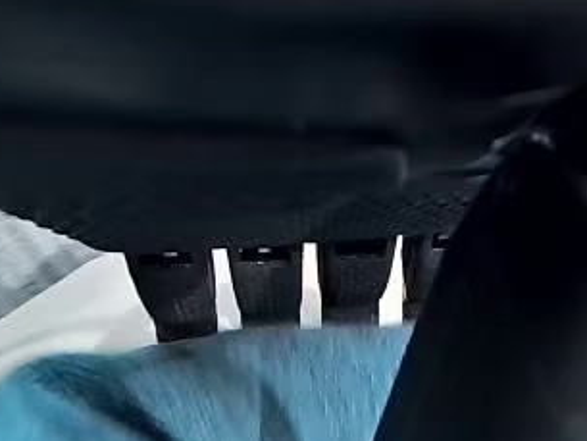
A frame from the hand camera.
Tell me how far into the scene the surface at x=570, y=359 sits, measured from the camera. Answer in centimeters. 5.3
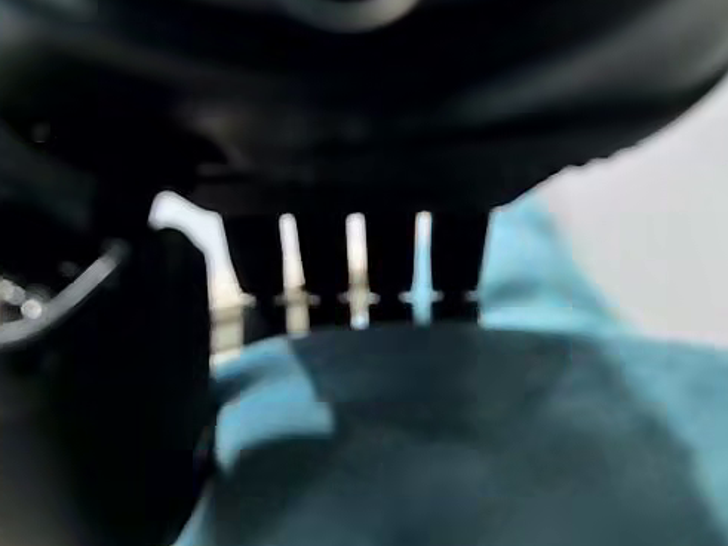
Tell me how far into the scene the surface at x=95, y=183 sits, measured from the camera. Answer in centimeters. 5.6
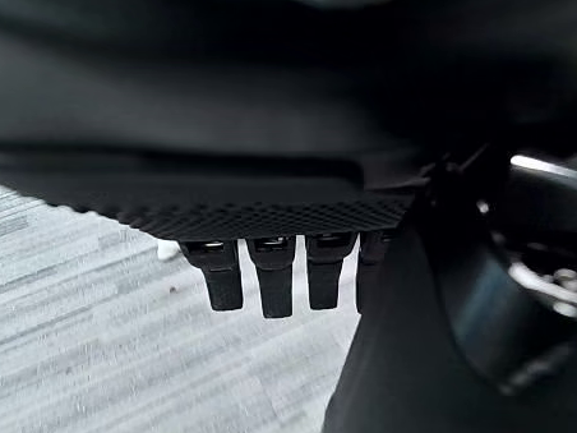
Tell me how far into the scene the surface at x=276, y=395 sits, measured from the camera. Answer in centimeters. 62.0
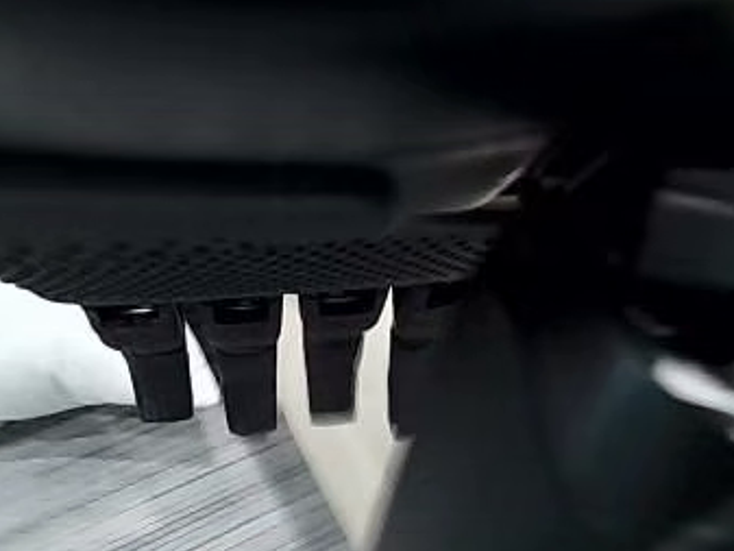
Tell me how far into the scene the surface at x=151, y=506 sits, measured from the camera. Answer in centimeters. 59.9
